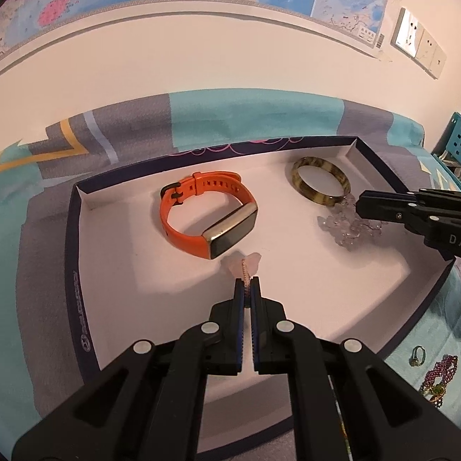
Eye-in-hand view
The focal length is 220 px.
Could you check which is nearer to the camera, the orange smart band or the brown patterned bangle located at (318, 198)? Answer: The orange smart band
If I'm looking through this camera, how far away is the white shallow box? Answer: 12.0 cm
